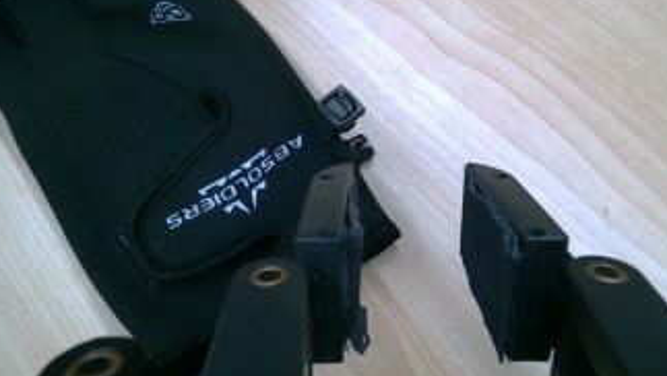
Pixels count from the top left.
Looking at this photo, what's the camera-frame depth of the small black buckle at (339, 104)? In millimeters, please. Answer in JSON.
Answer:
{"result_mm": 160}
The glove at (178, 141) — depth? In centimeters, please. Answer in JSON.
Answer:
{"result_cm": 15.5}
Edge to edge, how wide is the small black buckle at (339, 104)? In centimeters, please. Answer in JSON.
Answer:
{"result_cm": 1.5}
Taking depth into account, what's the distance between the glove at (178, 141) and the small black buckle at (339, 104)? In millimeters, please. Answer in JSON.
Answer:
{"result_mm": 57}
